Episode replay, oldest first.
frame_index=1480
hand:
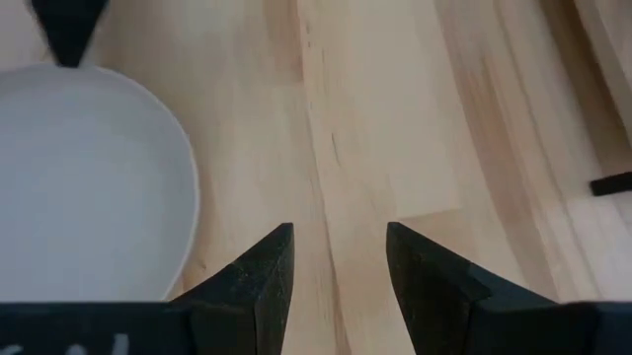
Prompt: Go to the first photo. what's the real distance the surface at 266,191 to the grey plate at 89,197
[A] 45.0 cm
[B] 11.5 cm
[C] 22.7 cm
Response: [B]

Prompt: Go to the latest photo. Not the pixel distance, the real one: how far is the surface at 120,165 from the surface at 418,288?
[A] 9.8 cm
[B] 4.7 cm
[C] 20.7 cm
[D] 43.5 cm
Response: [C]

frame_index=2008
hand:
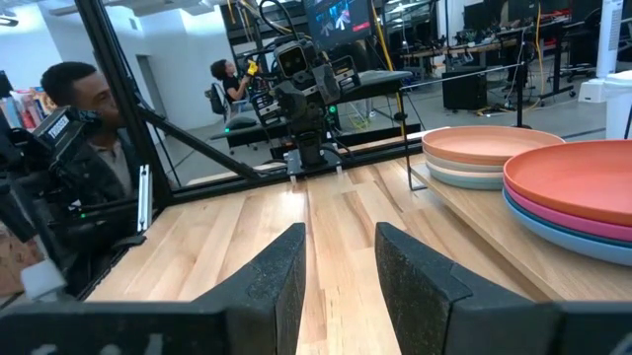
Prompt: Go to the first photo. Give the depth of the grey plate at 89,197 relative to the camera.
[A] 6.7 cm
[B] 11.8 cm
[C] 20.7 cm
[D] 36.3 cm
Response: [C]

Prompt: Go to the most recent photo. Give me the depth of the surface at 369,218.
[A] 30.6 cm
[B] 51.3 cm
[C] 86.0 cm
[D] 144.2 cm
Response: [B]

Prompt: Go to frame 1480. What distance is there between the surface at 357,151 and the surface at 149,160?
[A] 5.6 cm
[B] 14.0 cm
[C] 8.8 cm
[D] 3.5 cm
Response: [B]

